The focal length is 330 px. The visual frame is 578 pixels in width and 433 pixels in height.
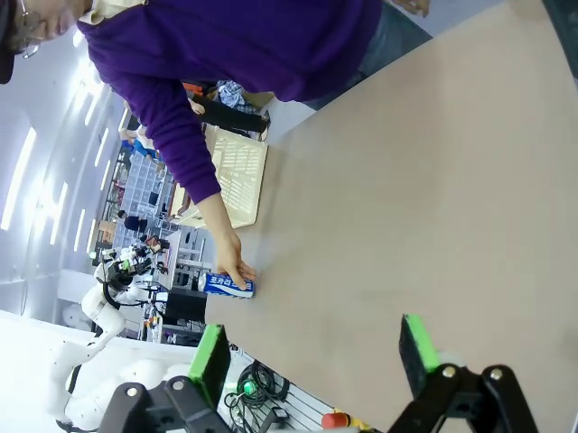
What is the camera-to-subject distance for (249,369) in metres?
0.96

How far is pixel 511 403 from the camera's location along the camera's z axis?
72mm

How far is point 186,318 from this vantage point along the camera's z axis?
3.74m

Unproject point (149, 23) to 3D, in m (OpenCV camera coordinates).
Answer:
(-0.277, -0.395, 0.513)

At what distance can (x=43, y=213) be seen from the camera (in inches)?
144.45

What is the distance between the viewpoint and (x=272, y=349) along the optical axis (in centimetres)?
68.9

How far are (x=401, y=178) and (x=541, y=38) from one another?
296 millimetres

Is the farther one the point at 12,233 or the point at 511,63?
the point at 12,233

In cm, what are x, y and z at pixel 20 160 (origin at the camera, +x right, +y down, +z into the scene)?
(-286.9, -67.1, 255.4)

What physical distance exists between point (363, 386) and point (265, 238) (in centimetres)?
48.6

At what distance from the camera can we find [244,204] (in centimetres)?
91.4

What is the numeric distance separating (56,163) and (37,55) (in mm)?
1928

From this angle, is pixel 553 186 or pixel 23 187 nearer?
pixel 553 186

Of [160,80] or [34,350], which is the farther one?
[34,350]

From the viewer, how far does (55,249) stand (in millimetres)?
4432

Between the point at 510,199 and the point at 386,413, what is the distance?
1.051 feet

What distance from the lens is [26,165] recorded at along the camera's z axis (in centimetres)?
279.4
